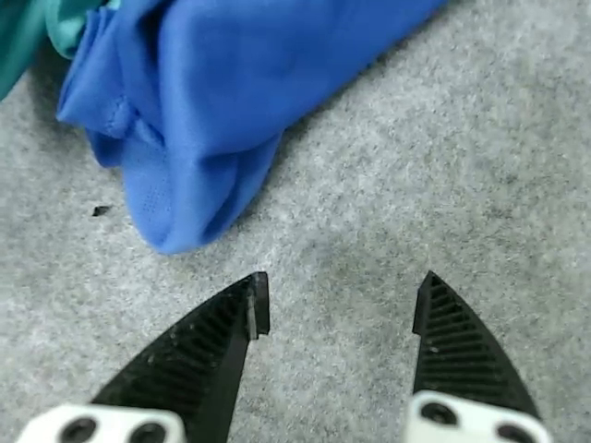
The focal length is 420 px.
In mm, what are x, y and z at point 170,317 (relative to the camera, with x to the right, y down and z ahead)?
(-44, 39, 161)

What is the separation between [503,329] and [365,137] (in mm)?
94

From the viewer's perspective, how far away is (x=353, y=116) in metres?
0.152

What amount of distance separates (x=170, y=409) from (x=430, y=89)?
132mm

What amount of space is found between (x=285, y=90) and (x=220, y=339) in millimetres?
73

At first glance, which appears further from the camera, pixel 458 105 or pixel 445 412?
pixel 458 105

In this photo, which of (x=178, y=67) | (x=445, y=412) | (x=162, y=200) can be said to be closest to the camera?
(x=445, y=412)

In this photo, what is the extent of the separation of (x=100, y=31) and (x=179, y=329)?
7.9cm

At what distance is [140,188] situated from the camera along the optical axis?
14.2 centimetres

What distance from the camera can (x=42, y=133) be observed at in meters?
0.151

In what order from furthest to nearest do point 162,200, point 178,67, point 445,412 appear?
point 162,200 → point 178,67 → point 445,412

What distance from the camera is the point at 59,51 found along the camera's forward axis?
11.8cm

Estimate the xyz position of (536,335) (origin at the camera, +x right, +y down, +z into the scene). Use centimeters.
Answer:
(10.0, 4.7, 16.6)

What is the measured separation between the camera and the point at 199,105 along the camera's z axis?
109mm

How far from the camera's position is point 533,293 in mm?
164

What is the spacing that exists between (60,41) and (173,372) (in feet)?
0.307

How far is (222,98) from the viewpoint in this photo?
11.3cm

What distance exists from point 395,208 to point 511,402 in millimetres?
89

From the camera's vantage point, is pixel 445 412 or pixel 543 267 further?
pixel 543 267

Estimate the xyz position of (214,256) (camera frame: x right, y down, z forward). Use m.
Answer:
(-0.026, 0.015, 0.159)

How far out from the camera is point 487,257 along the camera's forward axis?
162 mm

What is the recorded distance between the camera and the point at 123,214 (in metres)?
0.155
